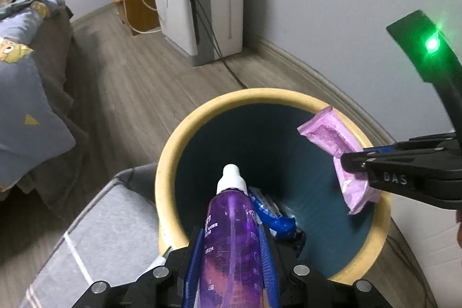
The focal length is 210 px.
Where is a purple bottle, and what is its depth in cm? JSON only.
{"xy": [231, 307], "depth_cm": 7.3}
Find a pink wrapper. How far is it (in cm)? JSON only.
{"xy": [326, 130], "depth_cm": 19.9}
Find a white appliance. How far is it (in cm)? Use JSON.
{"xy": [218, 2], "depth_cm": 53.1}
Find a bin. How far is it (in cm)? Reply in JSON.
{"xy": [248, 129], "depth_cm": 29.8}
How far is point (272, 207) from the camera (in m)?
0.390
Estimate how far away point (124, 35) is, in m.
0.987
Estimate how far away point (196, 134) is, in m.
0.241
